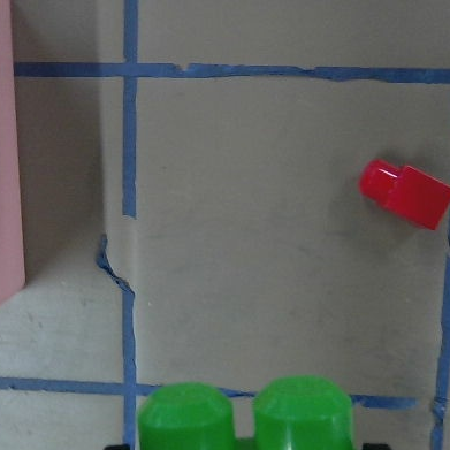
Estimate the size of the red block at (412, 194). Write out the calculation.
Actual size ~ 5.9 cm
Endpoints: (364, 170), (445, 211)
Apparent size = sqrt((445 - 364)**2 + (211 - 170)**2) = 91 px
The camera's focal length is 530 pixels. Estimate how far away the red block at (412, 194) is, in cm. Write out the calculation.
Distance = focal length * actual size / apparent size = 530 * 5.9 / 91 = 34.4 cm
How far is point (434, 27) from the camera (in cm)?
36.0
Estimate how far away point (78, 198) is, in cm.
39.3
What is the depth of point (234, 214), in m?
0.388
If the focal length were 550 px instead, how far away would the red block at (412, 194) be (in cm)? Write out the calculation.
Distance = focal length * actual size / apparent size = 550 * 5.9 / 91 = 35.7 cm
